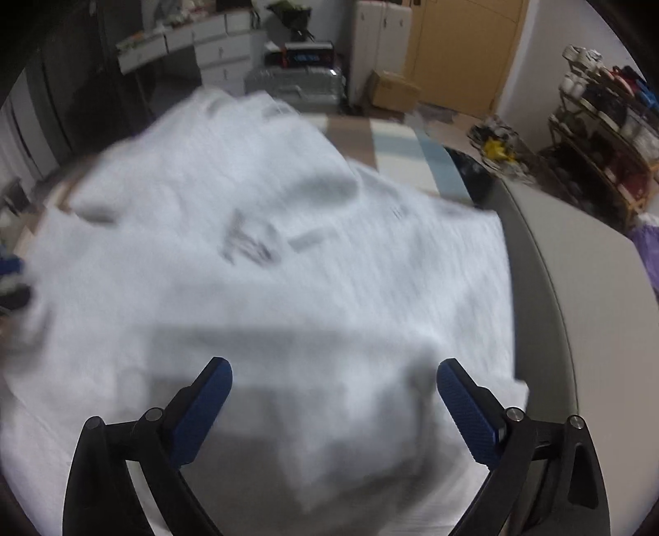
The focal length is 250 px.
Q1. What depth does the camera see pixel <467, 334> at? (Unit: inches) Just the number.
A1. 5.7

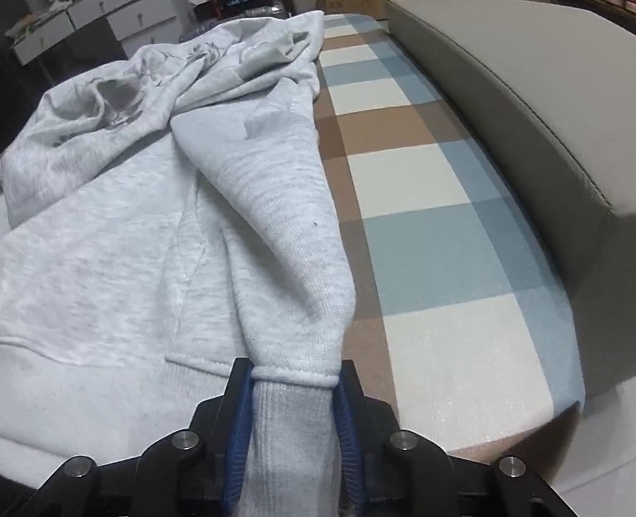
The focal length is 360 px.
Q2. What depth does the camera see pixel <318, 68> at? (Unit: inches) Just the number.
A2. 14.4

